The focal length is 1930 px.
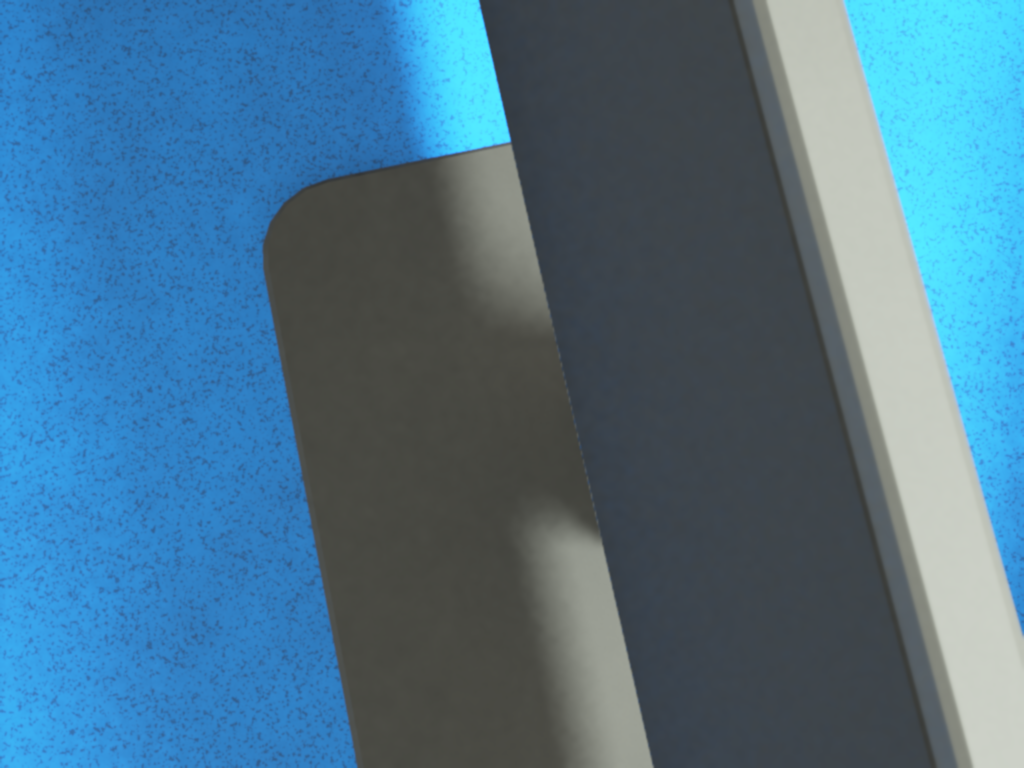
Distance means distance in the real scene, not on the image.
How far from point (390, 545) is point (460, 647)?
0.038 meters

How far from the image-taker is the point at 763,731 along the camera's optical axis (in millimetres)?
268

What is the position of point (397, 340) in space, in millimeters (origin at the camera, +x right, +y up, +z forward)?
(-36, 14, 604)

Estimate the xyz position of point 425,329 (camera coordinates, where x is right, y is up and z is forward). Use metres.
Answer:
(-0.027, 0.017, 0.605)

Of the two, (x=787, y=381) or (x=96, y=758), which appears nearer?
(x=787, y=381)

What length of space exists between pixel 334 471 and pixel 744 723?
0.320 m

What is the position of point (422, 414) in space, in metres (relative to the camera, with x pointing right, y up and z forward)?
(-0.028, -0.009, 0.598)

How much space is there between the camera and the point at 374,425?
59.7cm

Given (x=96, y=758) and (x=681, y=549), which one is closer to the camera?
(x=681, y=549)

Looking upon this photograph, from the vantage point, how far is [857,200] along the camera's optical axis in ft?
0.551

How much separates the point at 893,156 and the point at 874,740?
18.19 inches

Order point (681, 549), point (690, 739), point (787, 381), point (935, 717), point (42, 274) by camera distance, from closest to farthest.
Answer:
point (935, 717)
point (787, 381)
point (681, 549)
point (690, 739)
point (42, 274)

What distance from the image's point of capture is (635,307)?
31.6 centimetres

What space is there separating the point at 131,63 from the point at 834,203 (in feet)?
1.656

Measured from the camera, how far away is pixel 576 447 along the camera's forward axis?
594 millimetres

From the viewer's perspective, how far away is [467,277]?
1.998 ft

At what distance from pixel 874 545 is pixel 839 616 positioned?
24 mm

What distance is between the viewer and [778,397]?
201 mm

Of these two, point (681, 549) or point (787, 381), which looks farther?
point (681, 549)

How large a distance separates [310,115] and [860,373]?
1.599ft

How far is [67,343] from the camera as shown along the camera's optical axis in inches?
24.24

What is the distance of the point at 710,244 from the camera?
0.224m

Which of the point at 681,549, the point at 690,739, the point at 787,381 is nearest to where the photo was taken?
the point at 787,381
